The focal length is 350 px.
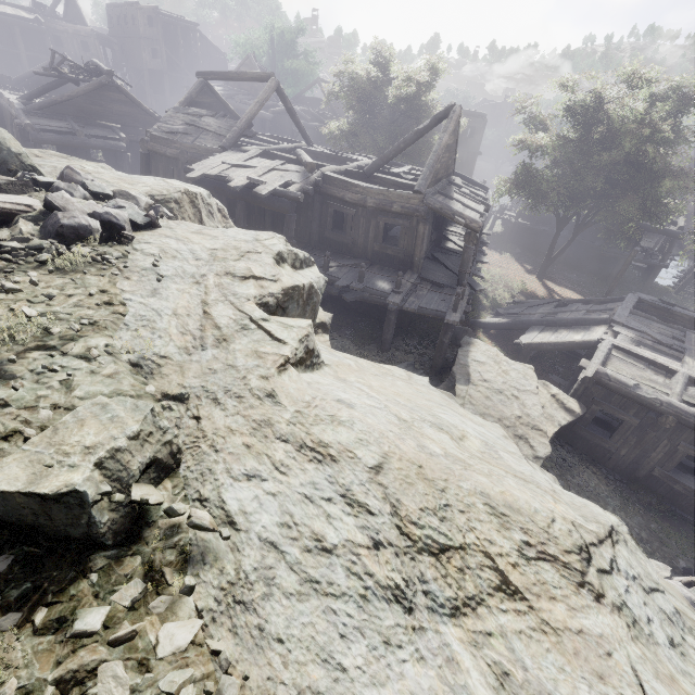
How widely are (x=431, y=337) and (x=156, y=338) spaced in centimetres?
1416

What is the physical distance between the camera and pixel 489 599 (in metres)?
1.97

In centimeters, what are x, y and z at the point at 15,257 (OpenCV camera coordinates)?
(-384, -104, 402)

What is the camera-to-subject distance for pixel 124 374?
2.92 metres

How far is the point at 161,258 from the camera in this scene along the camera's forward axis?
4.82 meters

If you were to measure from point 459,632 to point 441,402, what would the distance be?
2.73m

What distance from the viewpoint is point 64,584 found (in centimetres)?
167

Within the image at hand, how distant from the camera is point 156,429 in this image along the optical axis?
7.34ft

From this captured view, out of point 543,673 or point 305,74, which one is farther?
point 305,74

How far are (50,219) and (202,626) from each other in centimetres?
520

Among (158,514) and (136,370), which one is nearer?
(158,514)

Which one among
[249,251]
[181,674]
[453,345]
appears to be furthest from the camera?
[453,345]

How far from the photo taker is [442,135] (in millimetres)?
14391

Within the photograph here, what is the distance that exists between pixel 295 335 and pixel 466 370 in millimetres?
9004

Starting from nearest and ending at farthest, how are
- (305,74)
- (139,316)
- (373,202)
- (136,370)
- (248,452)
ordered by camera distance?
(248,452) → (136,370) → (139,316) → (373,202) → (305,74)

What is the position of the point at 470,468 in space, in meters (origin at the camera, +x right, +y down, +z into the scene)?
(0.95, 0.94, 2.69)

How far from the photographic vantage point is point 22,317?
117 inches

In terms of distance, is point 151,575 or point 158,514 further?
point 158,514

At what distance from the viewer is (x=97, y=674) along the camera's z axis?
147 cm

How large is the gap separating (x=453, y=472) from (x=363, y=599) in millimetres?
1083

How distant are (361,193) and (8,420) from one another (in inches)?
554

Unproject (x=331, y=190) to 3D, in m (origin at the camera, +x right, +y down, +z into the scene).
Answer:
(-0.66, -6.60, 14.62)

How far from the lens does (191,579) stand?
185 cm
